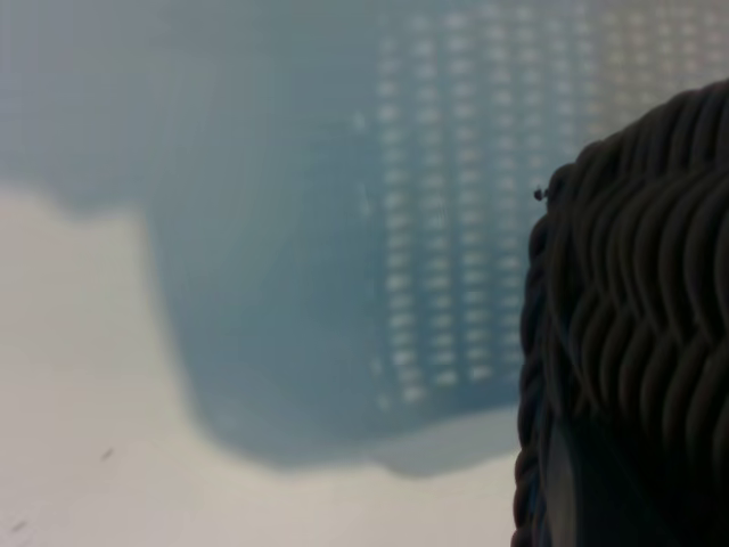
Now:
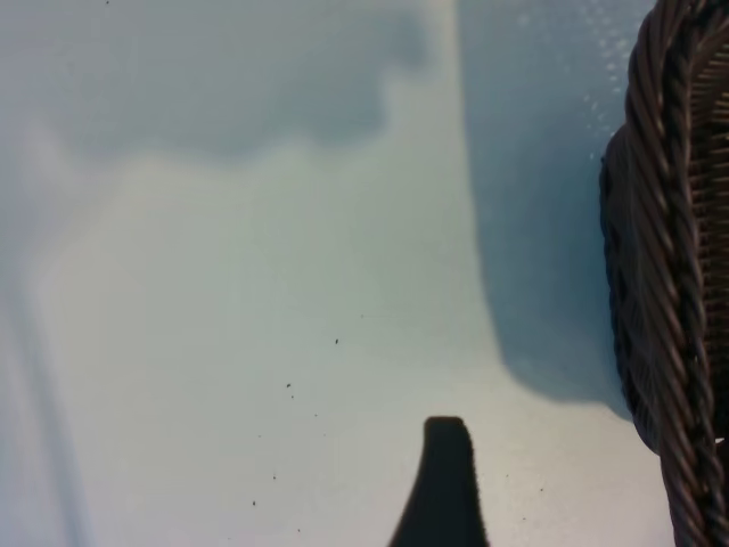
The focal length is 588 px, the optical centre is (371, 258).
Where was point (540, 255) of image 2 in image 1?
[461, 311]
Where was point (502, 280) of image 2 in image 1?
[415, 337]
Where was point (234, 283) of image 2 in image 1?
[47, 312]
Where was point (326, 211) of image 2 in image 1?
[202, 224]
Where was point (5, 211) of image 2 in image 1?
out of view
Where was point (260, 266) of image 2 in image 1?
[92, 291]
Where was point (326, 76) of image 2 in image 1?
[226, 37]
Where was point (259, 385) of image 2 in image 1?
[69, 460]
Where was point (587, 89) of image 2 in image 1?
[539, 121]
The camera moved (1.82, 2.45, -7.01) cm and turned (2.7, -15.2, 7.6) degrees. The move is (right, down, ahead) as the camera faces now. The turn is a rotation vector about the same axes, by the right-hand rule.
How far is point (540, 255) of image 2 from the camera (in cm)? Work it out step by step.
Same point in image 1: (461, 311)
Lens distortion: small
With the camera's turn undone = (461, 311) rotated by (-2.7, 15.2, -7.6) degrees = (641, 320)
Shift in x = 641 - 540 = 101 px
Pixels from centre = 641 - 371 = 270 px
Depth = (focal length * move right - pixels from centre * move ahead) / shift = (588 * 1.82 - 270 * (-7.01)) / 101 = (1070.16 - (-1892.7)) / 101 = 2962.86 / 101 = 29.3 cm
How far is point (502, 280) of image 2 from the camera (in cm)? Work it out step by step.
Same point in image 1: (415, 337)
Lens distortion: small
With the camera's turn undone = (415, 337) rotated by (-2.7, 15.2, -7.6) degrees = (593, 353)
Shift in x = 593 - 502 = 91 px
Pixels from centre = 593 - 371 = 222 px
Depth = (focal length * move right - pixels from centre * move ahead) / shift = (588 * 1.82 - 222 * (-7.01)) / 91 = (1070.16 - (-1556.22)) / 91 = 2626.38 / 91 = 28.9 cm
